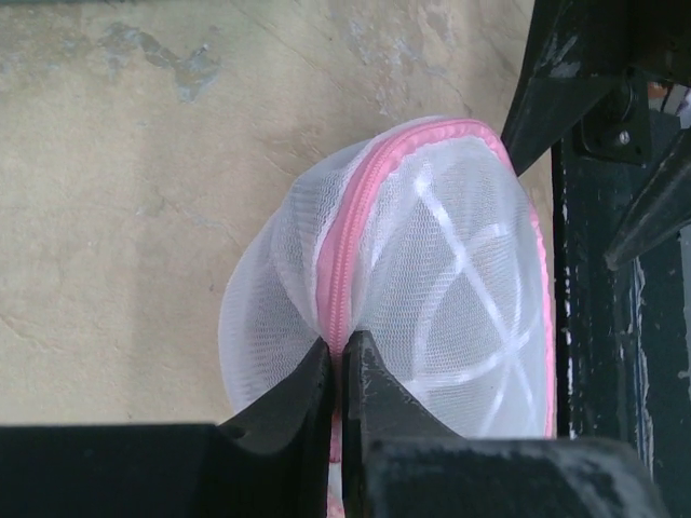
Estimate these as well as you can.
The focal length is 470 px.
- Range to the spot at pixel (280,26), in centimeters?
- 27.8 cm
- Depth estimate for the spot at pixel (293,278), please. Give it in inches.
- 5.4 in
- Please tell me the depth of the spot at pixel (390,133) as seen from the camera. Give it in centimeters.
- 14.3 cm
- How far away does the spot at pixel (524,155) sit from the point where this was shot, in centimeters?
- 19.2 cm
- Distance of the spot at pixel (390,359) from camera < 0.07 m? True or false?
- false
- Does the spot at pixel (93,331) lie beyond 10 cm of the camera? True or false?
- true
